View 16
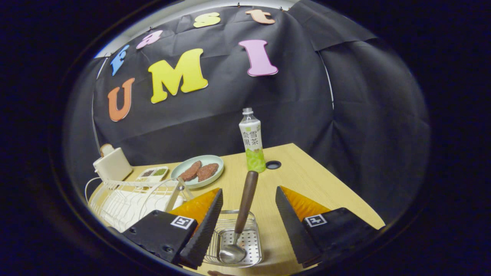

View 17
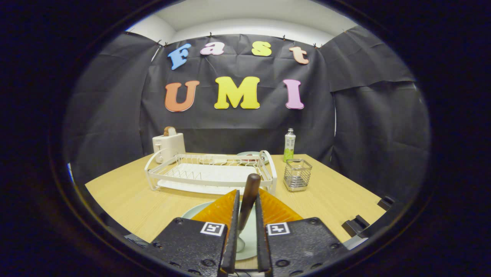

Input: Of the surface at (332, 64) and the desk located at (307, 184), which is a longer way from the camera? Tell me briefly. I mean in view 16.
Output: The surface at (332, 64) is deeper.
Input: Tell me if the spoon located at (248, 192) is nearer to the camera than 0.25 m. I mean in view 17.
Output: Yes
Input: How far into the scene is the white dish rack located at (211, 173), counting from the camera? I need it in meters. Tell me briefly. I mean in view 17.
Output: The camera is 0.477 m from the white dish rack located at (211, 173).
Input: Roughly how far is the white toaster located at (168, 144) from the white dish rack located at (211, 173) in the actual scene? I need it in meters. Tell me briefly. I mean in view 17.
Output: Straight line: 0.290 m.
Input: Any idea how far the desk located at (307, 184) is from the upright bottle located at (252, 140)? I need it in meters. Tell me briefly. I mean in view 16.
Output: Best guess: 0.198 m.
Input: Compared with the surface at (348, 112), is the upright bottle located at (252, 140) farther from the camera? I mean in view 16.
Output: No
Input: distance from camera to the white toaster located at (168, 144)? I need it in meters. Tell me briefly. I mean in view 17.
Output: Close to 0.528 m.
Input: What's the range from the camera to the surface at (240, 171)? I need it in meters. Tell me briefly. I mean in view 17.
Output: Somewhere near 0.513 m.
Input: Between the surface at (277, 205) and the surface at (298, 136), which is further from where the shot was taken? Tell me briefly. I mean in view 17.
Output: The more distant is the surface at (298, 136).
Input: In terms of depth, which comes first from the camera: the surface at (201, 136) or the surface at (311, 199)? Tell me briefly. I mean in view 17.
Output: The surface at (311, 199) is closer to the camera.
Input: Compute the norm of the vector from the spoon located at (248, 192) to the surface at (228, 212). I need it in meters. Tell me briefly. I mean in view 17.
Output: It comes to 0.032 m.
